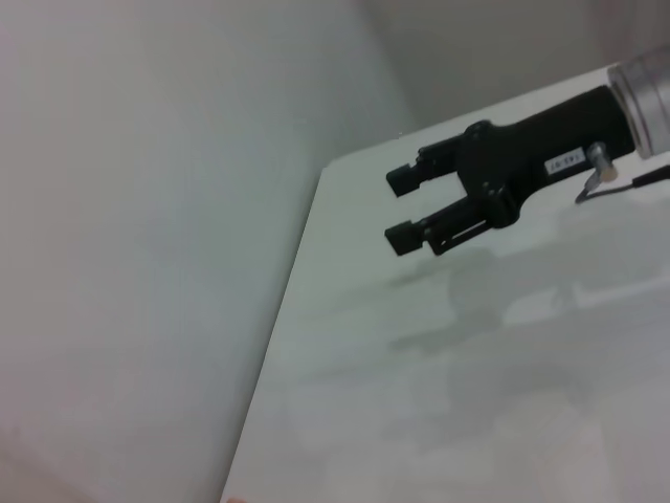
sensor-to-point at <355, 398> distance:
459 millimetres
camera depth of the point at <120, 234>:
422 millimetres
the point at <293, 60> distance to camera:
703 millimetres
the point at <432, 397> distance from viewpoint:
429 millimetres
